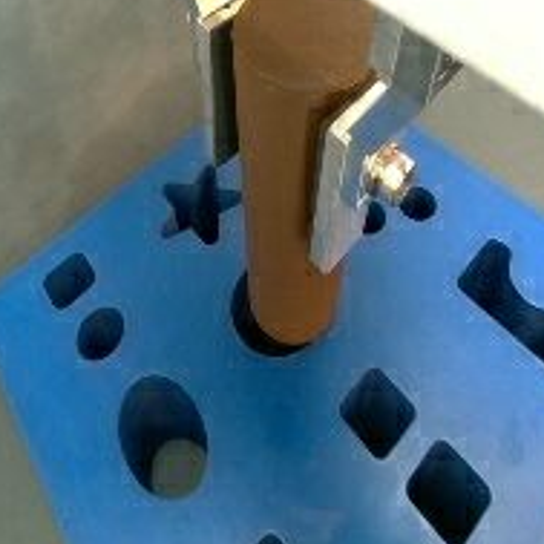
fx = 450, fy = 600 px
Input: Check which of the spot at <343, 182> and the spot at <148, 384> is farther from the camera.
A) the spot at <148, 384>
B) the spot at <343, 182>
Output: A)
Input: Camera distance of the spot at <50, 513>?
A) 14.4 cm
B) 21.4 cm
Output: B)
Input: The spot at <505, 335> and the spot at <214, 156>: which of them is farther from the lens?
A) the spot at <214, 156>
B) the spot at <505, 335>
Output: B)
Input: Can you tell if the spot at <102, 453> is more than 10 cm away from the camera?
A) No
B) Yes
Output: B)
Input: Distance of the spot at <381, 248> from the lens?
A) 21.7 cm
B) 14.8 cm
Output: A)
